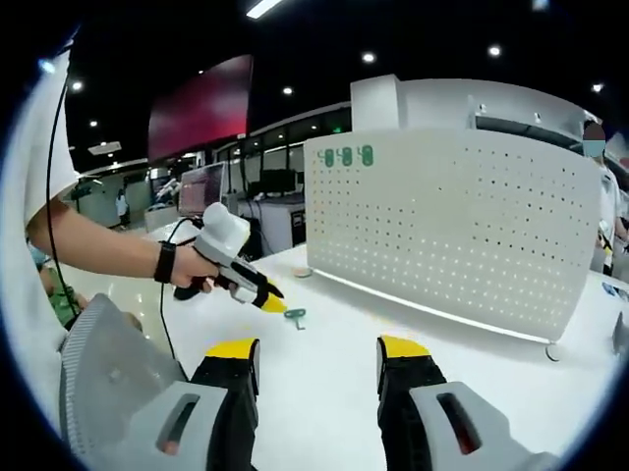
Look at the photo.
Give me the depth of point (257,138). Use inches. 189.9 inches.
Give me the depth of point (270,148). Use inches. 184.1 inches.
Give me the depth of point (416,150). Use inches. 12.9 inches.
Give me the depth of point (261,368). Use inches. 10.5 inches.
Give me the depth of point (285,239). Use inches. 97.3 inches.
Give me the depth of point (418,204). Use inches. 14.0 inches.
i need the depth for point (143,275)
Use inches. 8.5 inches.
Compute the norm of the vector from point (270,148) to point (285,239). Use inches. 128.9 inches.
